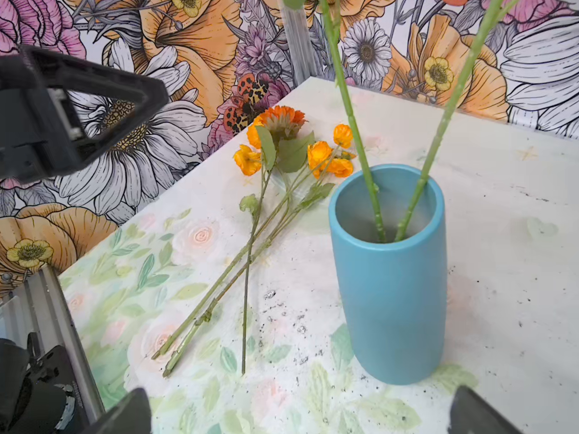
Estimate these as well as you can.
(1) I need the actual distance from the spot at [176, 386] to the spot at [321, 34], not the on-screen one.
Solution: 73.7cm
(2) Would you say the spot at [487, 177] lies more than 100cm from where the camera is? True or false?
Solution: False
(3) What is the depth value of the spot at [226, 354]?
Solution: 38.9cm
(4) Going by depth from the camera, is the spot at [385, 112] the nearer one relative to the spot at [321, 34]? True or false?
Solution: True
